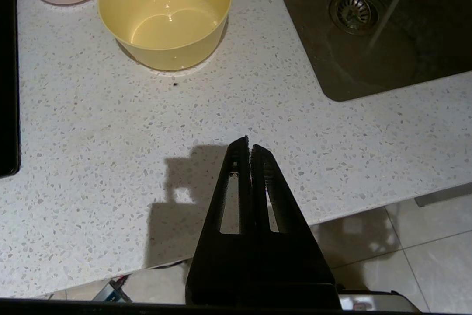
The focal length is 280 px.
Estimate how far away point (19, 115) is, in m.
0.273
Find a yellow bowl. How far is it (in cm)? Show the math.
Position in the image: (167, 31)
Opposite edges: (113, 35), (220, 35)
Span in pixels = 220 - 113 = 107 px
True span ≈ 10.2 cm
Distance from the camera = focal length * true span / span in pixels = 280 * 10.2 / 107 = 26.7 cm
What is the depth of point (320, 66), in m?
0.277
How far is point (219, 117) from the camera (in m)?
0.265
